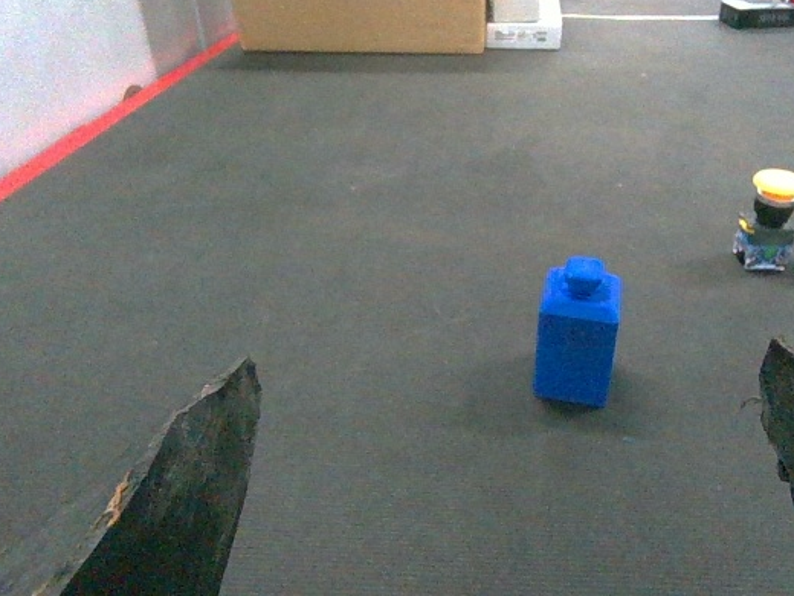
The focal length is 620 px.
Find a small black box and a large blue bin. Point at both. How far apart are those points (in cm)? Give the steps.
Small black box: pixel (739, 14), depth ≈ 129.5 cm
Large blue bin: pixel (580, 297), depth ≈ 35.8 cm
Difference in the image plane ≈ 73.7 cm
Depth difference = 129.5 - 35.8 = 93.7 cm
Distance = sqrt(difference in the image plane^2 + depth difference^2) = sqrt(73.7^2 + 93.7^2) = 119.2 cm
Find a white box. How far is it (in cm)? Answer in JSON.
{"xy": [533, 37], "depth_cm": 113.9}
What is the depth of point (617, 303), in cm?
36.3
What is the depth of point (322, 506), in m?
0.33
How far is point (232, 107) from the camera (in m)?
0.90
